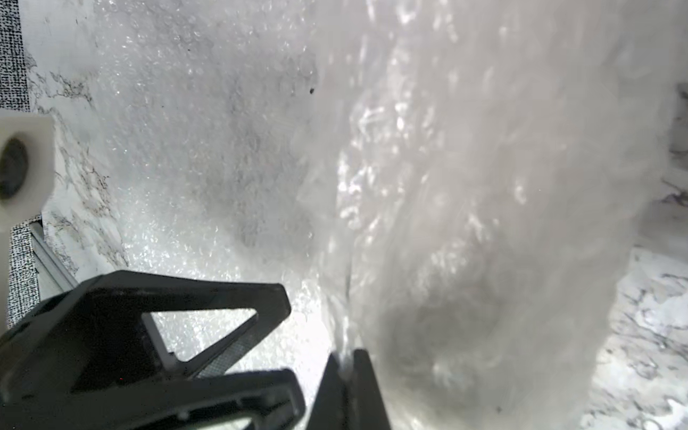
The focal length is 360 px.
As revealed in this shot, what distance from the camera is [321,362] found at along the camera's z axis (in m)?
0.214

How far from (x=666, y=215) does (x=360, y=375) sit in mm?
100

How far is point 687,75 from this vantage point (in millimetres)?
94

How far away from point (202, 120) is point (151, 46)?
0.072 meters

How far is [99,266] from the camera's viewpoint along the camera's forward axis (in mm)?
404

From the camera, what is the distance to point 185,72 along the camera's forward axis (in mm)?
230

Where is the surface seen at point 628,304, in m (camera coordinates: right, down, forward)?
(0.092, 0.026, 0.117)

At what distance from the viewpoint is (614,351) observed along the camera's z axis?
124 millimetres

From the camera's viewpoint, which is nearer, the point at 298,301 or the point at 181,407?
the point at 181,407

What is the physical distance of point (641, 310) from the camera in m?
0.116

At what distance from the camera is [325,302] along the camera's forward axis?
0.638 ft

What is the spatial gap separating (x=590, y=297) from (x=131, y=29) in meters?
0.318

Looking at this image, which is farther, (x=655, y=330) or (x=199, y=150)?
(x=199, y=150)

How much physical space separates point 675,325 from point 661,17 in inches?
3.35

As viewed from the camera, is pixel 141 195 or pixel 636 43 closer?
pixel 636 43

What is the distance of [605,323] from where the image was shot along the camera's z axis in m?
0.123

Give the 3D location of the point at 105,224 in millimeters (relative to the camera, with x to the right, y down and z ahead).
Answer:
(-240, 7, 367)

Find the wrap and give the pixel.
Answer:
(487, 138)
